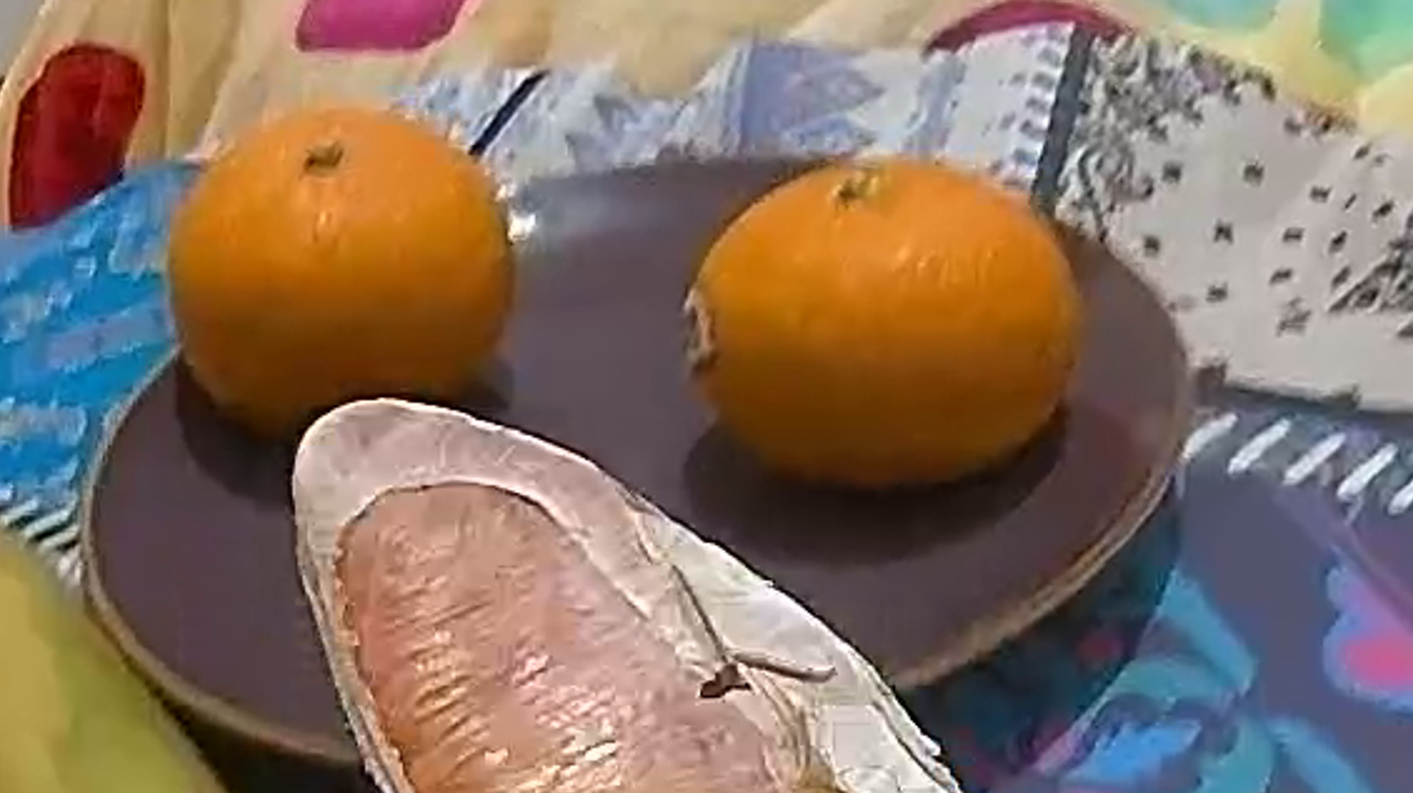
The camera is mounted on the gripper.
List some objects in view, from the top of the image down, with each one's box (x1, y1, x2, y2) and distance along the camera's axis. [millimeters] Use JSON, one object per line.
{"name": "orange fruit", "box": [168, 108, 513, 435], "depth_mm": 254}
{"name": "brown round plate", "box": [83, 160, 1193, 760], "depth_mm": 250}
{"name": "orange fruit", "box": [688, 160, 1080, 488], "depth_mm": 233}

